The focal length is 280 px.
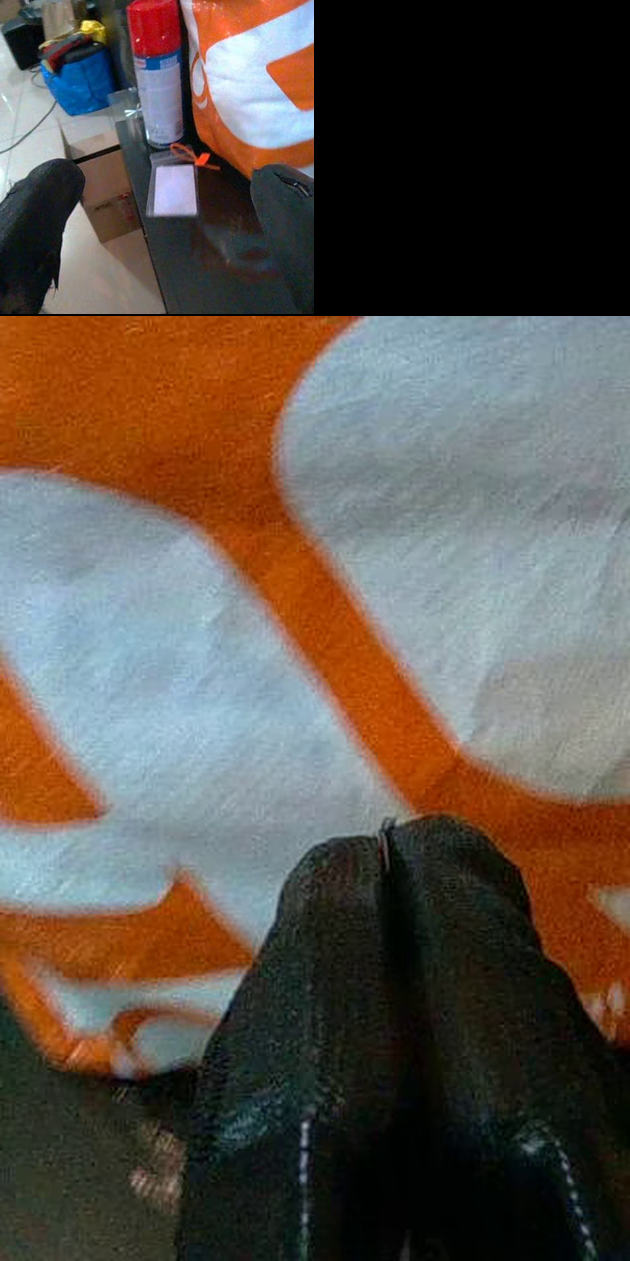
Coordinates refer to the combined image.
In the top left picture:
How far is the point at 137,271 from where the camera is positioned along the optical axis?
852 mm

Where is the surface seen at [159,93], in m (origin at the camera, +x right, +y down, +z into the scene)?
(0.003, -0.082, 0.359)

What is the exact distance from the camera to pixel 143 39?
317 millimetres

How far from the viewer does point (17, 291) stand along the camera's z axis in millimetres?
61

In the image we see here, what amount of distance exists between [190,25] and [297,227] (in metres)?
0.263

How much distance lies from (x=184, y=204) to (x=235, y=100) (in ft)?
0.437

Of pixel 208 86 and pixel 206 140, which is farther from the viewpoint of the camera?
pixel 206 140

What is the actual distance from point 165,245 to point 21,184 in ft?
0.825

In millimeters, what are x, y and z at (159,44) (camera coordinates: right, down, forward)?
(2, -127, 317)

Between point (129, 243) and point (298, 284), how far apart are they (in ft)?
2.907

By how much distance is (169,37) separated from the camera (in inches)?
12.39

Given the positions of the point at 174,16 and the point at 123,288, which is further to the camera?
the point at 123,288

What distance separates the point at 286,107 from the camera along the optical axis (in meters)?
0.250

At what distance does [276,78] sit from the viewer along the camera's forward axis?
0.238m

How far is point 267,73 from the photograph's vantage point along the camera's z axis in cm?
23.8

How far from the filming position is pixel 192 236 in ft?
1.012

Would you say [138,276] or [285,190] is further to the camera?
[138,276]
